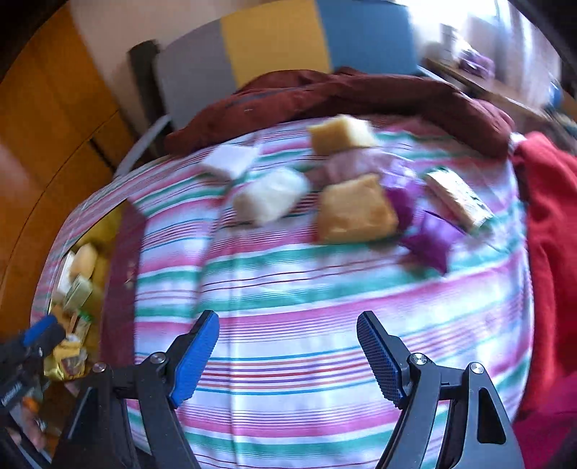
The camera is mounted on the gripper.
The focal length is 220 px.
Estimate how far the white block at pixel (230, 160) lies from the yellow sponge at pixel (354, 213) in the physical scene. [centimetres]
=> 20.5 cm
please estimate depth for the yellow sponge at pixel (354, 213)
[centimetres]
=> 19.6 cm
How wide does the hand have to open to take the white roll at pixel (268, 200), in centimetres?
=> 5.0 cm
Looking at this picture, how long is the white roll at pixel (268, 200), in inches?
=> 3.4 in
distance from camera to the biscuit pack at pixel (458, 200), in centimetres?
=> 19.8 cm
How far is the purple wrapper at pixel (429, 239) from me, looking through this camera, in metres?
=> 0.173 m
